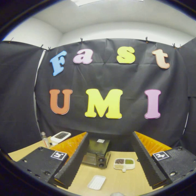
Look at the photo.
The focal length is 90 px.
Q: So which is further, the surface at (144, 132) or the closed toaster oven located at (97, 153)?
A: The surface at (144, 132) is farther.
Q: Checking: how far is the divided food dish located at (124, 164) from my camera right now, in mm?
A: About 443 millimeters.
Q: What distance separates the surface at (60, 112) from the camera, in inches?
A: Maybe 35.7 inches.
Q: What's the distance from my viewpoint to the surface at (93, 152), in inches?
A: Around 17.0 inches.
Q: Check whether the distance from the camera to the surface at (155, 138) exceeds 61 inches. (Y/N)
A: N.
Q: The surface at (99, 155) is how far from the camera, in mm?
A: Roughly 408 millimeters from the viewpoint.
